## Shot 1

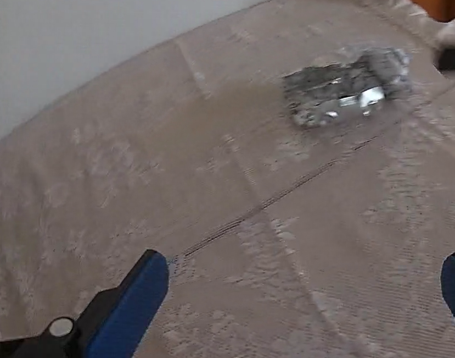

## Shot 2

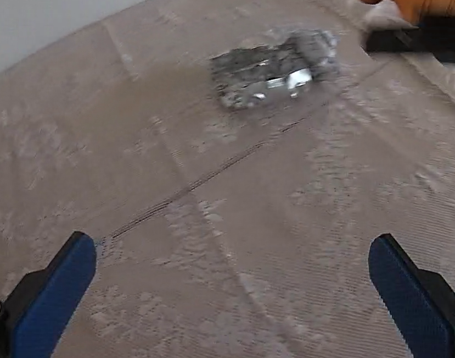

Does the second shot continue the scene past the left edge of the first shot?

No.

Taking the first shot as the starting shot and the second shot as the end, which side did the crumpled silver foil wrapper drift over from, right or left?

Right.

